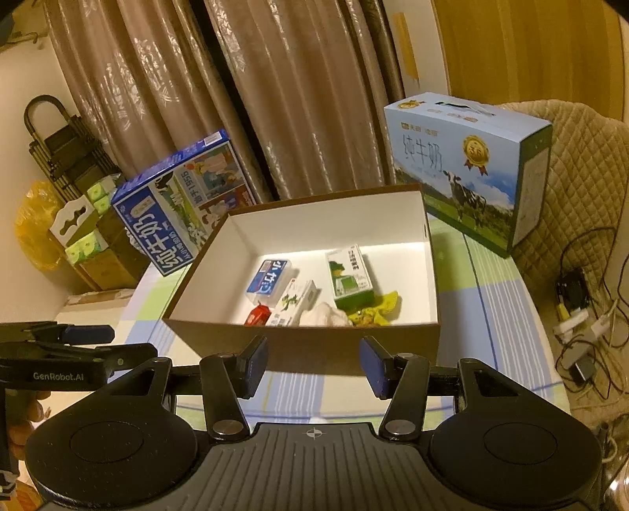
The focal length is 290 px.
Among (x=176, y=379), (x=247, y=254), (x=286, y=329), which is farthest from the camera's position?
(x=247, y=254)

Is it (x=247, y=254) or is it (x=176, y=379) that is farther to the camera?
(x=247, y=254)

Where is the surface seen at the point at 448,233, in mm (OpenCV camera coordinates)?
(240, -69, 484)

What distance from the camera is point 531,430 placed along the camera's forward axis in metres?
0.05

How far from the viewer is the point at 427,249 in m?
0.41

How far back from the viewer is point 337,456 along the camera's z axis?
0.162ft

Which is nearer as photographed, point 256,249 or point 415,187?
point 415,187

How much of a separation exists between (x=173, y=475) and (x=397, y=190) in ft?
1.45

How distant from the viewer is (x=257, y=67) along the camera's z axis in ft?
3.76

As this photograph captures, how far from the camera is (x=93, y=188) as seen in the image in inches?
46.69

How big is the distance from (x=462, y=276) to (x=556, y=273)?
1.467ft

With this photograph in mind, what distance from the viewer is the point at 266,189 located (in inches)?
64.28

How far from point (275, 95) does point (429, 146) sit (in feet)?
3.76

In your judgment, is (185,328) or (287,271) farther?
(287,271)

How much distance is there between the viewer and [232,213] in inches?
20.51

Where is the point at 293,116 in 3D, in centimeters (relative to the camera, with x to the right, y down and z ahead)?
(-10.2, -77.8, 132.3)

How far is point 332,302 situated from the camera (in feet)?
1.48

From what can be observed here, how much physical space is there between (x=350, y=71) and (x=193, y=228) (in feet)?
3.38

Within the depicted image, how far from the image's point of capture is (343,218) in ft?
1.57

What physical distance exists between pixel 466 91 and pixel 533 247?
1.275 feet

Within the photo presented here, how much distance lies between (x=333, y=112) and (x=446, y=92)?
98.3cm

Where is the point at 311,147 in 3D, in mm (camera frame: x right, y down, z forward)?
(-12, -642, 1422)

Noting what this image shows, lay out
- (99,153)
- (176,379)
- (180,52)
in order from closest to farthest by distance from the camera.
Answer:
(176,379) → (180,52) → (99,153)
